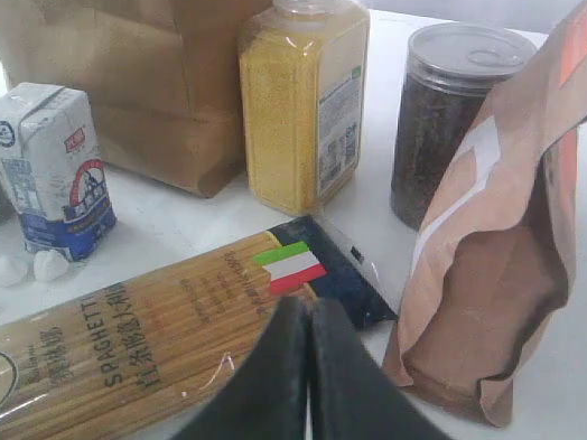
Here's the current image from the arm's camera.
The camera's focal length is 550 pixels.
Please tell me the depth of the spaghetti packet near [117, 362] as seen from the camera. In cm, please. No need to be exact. about 27 cm
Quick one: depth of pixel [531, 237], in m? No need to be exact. about 0.21 m
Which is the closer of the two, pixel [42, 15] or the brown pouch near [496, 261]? the brown pouch near [496, 261]
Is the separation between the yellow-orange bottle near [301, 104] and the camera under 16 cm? no
